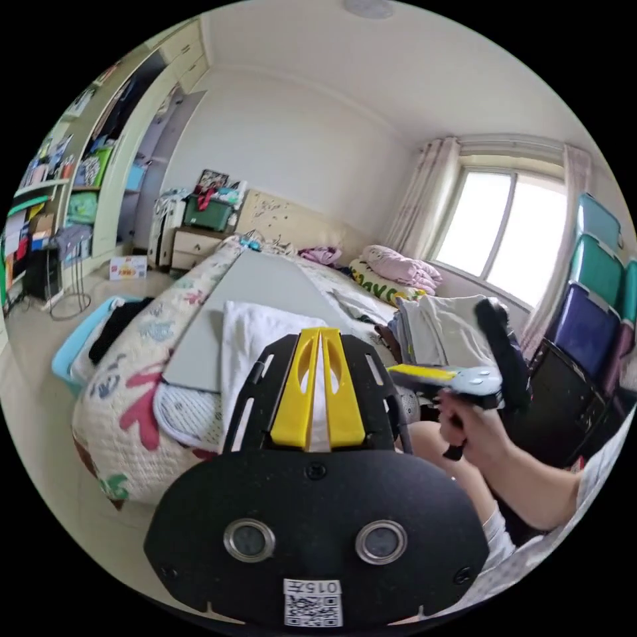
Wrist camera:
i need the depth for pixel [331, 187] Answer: 2226mm, roughly.
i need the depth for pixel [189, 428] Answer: 189mm, roughly.
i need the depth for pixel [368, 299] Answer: 1180mm, roughly.
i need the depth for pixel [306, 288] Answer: 1003mm, roughly.
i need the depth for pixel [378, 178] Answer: 2265mm, roughly.
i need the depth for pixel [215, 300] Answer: 517mm, roughly.
